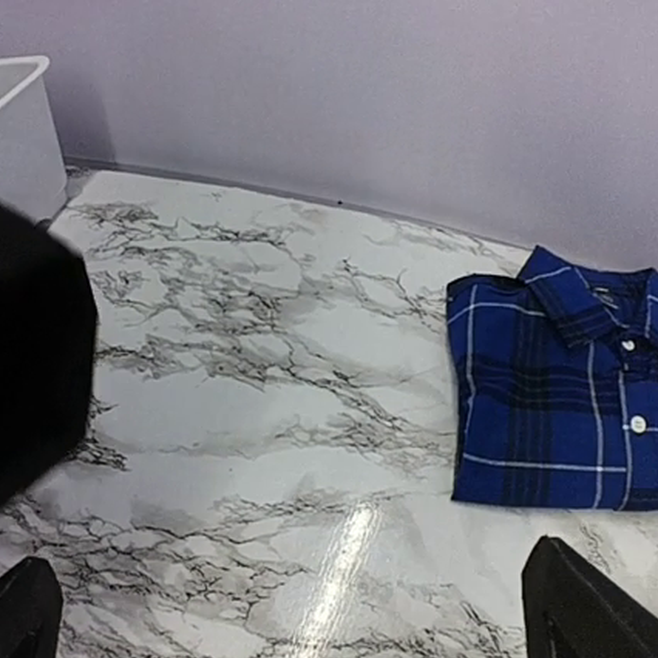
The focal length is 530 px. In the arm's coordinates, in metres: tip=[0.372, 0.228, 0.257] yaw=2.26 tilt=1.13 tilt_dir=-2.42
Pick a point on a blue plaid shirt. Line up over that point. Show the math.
Blue plaid shirt: pixel (612, 390)
Spot straight below the gripper: (305, 656)
Error right in the image ≈ 0.238 m
Error up in the image ≈ 0.154 m
Image right, in the arm's axes = (cos(yaw), sin(yaw)) = (cos(2.26), sin(2.26)) = (-0.636, 0.772)
Image up, in the arm's axes = (-sin(yaw), cos(yaw)) = (-0.772, -0.636)
Move = error right * image right + error up * image up = 0.238 * (-0.636, 0.772) + 0.154 * (-0.772, -0.636) = (-0.270, 0.086) m
Goal = tip + move = (0.372, 0.228) + (-0.270, 0.086) = (0.102, 0.314) m
Length of the move = sqrt((-0.270)^2 + 0.086^2) = 0.283 m
Lined up before moving (within 0.02 m)? 0.283 >= 0.02, so no
